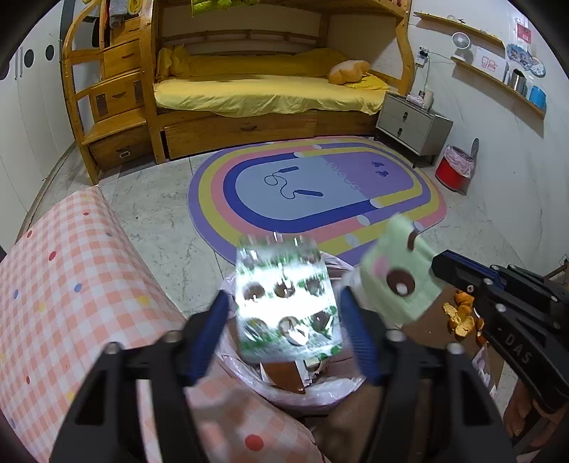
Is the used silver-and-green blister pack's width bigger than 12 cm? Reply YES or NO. NO
